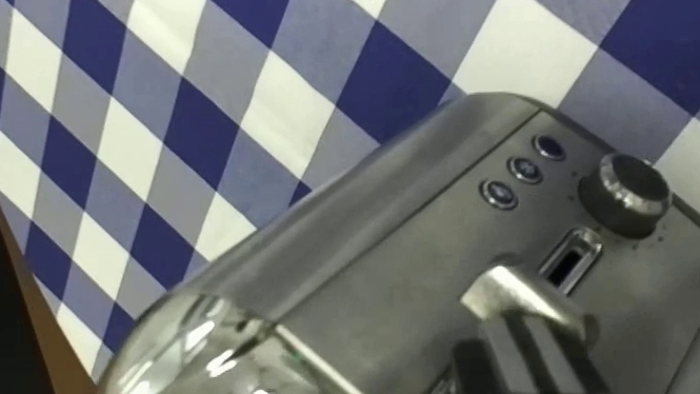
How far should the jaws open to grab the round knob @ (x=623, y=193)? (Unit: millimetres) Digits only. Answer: 24
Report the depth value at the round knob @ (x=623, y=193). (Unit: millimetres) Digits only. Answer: 232
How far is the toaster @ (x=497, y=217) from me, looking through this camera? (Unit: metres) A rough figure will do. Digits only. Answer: 0.22
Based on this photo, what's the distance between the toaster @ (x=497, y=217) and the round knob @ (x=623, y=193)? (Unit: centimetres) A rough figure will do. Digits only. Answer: 4
